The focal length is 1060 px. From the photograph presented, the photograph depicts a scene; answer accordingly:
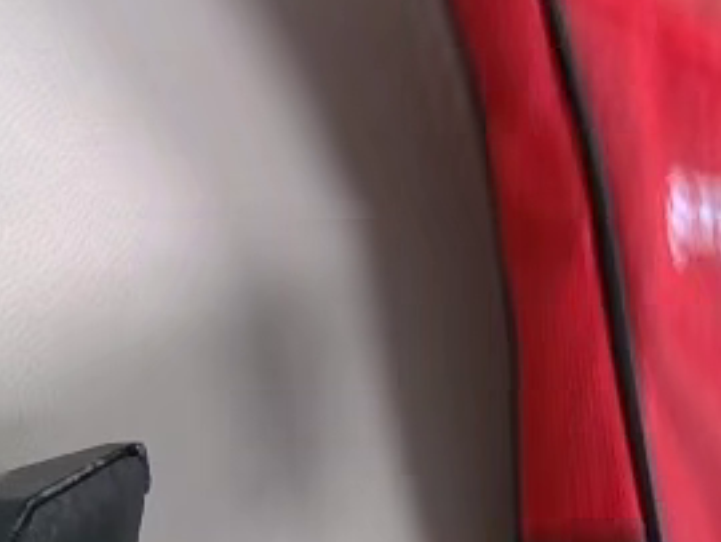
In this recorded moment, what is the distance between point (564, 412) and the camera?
0.15 meters

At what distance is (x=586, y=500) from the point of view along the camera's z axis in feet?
0.48

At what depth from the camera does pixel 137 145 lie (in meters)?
0.14

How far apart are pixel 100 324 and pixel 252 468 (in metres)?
0.03

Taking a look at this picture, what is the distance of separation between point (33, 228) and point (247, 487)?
0.04 meters

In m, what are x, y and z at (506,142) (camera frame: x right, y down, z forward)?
(0.019, -0.017, 0.143)

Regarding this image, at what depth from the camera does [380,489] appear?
15.3 cm

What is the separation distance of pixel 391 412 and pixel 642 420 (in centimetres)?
3.8

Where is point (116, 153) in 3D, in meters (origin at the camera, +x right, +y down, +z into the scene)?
(-0.033, -0.015, 0.141)

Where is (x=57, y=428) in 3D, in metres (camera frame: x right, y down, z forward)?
(-0.034, 0.018, 0.117)

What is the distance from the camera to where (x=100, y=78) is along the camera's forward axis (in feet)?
0.47

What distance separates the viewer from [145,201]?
0.464 feet

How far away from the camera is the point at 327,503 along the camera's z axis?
0.471ft

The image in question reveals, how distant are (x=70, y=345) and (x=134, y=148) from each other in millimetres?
33

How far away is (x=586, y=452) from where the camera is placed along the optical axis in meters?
0.15

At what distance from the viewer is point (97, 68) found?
145 millimetres

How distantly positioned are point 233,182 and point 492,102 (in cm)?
4.1
